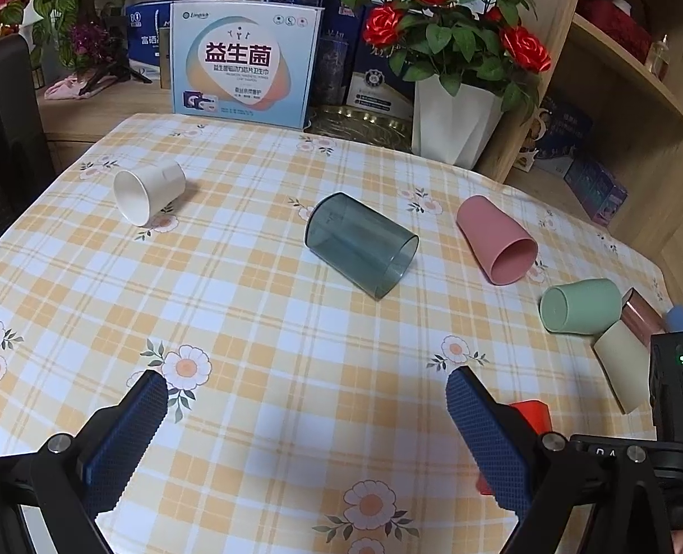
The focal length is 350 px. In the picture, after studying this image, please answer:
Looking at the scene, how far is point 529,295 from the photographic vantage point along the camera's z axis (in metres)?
0.39

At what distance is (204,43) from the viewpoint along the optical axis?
18.67 inches

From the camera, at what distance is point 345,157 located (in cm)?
50.8

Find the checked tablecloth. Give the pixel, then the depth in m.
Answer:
(252,325), 0.283 m

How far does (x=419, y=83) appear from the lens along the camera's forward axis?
0.49 metres

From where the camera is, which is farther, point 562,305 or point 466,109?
point 466,109

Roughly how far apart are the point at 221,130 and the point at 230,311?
1.176 feet

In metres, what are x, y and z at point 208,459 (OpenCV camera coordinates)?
(-0.089, 0.127, 0.202)

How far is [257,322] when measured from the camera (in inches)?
11.27

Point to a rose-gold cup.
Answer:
[641,317]

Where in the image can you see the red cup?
[532, 415]

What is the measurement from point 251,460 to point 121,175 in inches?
12.05

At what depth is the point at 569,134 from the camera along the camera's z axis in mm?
703

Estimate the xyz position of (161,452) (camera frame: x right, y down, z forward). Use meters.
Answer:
(-0.122, 0.125, 0.195)

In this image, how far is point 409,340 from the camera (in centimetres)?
31.0

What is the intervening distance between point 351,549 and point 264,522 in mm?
63

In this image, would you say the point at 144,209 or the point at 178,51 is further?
the point at 178,51

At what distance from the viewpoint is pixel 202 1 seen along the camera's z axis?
42.5cm

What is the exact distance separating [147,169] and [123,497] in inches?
12.12

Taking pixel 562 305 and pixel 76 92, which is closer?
pixel 562 305
